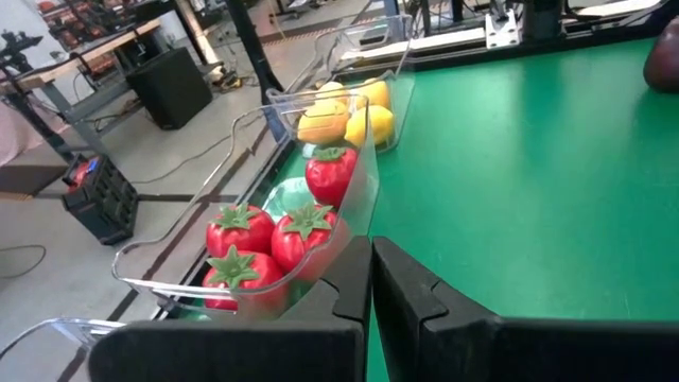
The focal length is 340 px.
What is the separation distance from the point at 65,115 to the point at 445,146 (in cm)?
342.4

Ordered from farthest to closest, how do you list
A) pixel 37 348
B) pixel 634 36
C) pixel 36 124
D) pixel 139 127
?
pixel 139 127, pixel 36 124, pixel 37 348, pixel 634 36

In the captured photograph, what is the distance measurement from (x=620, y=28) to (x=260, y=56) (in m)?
2.92

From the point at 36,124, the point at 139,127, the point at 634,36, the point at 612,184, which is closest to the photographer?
the point at 612,184

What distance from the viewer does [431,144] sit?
44.6cm

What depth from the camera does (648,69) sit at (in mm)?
393

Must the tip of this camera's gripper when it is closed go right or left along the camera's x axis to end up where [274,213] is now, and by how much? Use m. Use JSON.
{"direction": "left", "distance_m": 0.093}

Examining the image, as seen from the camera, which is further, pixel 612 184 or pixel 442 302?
pixel 612 184

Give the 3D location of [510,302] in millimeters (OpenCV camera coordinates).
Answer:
(130, 84, 263)

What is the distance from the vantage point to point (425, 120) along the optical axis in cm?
49.5

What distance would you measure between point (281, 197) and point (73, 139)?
3.70 meters

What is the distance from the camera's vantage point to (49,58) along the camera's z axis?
3080mm

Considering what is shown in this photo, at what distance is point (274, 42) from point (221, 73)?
944 millimetres

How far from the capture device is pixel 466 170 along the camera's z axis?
39.1 centimetres

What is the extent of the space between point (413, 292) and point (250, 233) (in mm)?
267

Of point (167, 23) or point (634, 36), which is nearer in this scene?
point (634, 36)

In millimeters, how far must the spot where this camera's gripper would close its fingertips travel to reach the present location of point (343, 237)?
198

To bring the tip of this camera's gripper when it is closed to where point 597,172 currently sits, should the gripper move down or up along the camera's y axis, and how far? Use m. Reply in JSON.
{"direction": "up", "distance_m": 0.040}

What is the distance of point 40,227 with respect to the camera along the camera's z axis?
2.53m

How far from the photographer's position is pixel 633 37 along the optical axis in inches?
19.69

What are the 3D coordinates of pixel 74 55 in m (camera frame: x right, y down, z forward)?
(-2.240, -1.160, 2.848)

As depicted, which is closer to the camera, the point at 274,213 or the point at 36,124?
the point at 274,213

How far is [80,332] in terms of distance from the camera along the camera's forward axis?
227mm

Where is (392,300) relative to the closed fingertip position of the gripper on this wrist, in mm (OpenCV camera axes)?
(1, 5, -31)

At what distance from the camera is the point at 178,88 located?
327.0 centimetres

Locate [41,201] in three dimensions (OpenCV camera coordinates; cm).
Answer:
(-256.3, 6.0, 290.1)

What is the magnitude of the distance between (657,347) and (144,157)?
3.43 m
